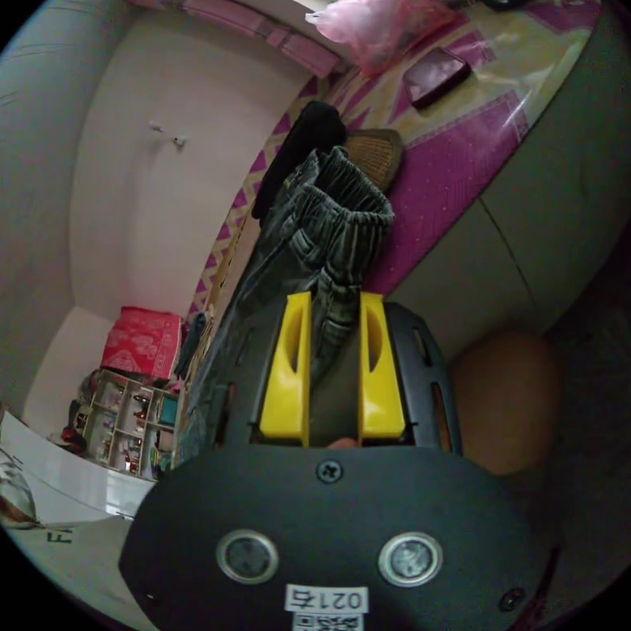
does the surface at (158, 168) exceed 3.9 metres in distance from the camera
A) No
B) Yes
A) No

From the camera, how far is the surface at (374, 239)?
A) 0.33 metres
B) 0.21 metres
B) 0.21 metres

Please tell me the depth of the surface at (188, 150) as seen from the camera.
A) 1.07 metres
B) 1.64 metres
B) 1.64 metres

Depth to the surface at (508, 133), please.
A) 0.06 metres
B) 0.03 metres
C) 0.12 metres
C) 0.12 metres

Is it the case that the surface at (376, 243) is closer to the camera than the surface at (141, 389)?
A) No
B) Yes
B) Yes

How far from the camera would you say the surface at (222, 209) is?
A) 0.68 metres
B) 1.20 metres
C) 2.12 metres
C) 2.12 metres

Please determine how far apart the surface at (188, 150) and the surface at (376, 243) are.
A) 9.01 metres
B) 2.42 metres
C) 5.82 metres
D) 3.75 metres
B) 2.42 metres

